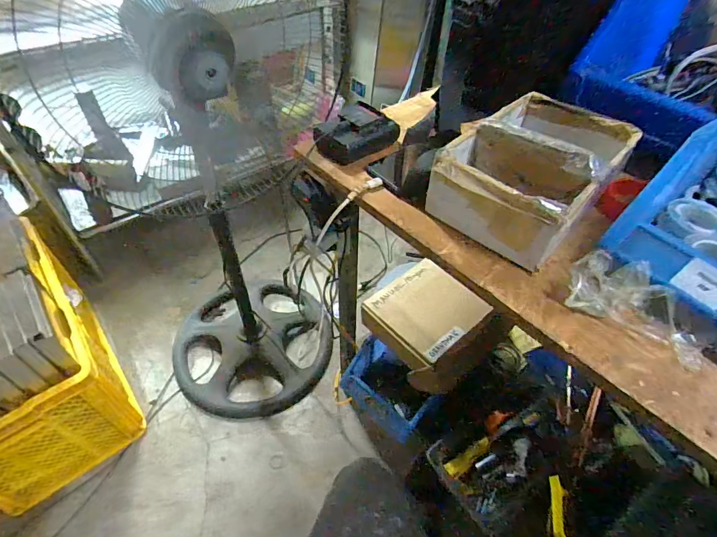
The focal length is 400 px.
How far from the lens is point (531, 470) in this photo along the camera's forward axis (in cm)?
78.4

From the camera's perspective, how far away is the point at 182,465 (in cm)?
108.0

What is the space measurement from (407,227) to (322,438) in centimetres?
83.4

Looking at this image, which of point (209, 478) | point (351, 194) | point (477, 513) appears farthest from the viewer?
point (209, 478)

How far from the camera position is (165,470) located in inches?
42.06

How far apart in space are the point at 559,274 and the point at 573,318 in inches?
2.12

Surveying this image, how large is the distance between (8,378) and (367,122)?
2.702 ft

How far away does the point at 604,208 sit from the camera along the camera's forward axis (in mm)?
484

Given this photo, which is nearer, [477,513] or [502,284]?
[502,284]

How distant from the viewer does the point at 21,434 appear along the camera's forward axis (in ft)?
2.78

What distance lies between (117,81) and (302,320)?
121.6 cm

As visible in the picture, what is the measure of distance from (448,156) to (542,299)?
0.562 ft

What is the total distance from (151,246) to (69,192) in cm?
30.8

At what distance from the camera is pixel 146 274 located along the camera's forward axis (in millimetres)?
1531

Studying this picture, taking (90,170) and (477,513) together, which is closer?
(477,513)

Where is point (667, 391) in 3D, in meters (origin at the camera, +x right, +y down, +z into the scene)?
(0.258, 0.103, 0.336)

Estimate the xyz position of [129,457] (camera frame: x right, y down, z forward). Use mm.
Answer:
(-612, 505, 1072)

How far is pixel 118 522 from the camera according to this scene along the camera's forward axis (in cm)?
99.4

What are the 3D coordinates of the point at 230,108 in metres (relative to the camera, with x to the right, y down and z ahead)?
(-0.509, -0.636, 1.598)

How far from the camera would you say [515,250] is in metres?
0.41

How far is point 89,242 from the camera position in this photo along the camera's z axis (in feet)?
4.62

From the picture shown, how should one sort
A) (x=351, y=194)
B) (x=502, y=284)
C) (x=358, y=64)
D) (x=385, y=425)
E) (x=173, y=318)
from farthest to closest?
(x=358, y=64)
(x=173, y=318)
(x=385, y=425)
(x=351, y=194)
(x=502, y=284)

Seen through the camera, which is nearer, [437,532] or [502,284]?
[502,284]
